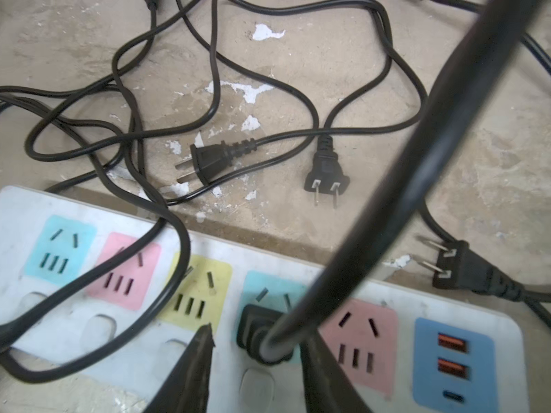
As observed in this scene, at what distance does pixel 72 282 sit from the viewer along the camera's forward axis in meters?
0.10

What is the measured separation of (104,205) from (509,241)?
278 mm

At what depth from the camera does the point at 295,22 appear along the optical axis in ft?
0.74

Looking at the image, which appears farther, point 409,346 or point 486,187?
point 486,187

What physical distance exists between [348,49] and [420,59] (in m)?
0.06

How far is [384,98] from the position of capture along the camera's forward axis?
19.8cm

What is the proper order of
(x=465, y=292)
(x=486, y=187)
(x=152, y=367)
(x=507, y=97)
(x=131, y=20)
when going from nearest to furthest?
(x=152, y=367) < (x=465, y=292) < (x=486, y=187) < (x=507, y=97) < (x=131, y=20)

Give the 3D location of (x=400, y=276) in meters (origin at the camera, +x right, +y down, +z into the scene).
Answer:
(0.077, 0.041, 0.154)

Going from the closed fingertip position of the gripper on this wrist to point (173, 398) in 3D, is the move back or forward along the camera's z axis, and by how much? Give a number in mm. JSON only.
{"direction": "back", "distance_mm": 37}

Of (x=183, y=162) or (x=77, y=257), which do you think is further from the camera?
(x=183, y=162)

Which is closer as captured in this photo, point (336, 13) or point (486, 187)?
point (486, 187)

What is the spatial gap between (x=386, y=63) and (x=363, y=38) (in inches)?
1.39

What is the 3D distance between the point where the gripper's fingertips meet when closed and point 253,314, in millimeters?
16

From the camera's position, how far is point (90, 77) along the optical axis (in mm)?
203

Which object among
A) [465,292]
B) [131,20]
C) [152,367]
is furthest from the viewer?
[131,20]

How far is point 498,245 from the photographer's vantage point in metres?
0.16

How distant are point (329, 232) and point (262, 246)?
4.6cm

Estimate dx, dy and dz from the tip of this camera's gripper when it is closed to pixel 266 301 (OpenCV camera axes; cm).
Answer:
(0.3, -0.5, 2.3)

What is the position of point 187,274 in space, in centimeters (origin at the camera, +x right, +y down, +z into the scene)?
(-4.8, 3.4, 12.1)

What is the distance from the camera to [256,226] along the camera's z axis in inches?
6.36

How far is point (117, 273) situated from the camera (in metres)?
0.12

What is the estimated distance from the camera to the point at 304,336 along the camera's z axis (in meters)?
0.05

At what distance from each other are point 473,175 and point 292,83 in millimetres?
149

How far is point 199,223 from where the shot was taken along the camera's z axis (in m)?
0.16

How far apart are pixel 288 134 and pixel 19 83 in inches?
10.38

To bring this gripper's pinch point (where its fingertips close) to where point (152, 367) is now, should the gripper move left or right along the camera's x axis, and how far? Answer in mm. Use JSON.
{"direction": "left", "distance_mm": 51}

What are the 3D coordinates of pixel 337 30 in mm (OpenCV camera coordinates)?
(57, -153, 223)
